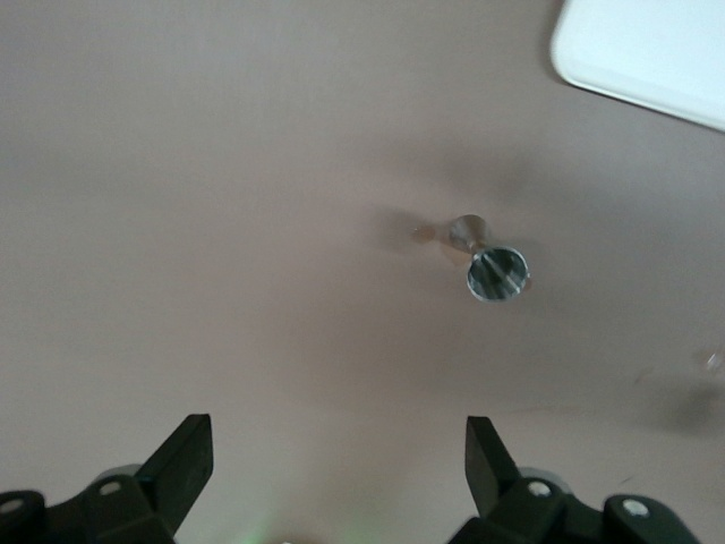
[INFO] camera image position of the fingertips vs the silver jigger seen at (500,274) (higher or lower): Lower
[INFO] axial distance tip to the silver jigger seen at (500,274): 8.3 inches
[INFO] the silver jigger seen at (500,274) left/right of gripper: Right
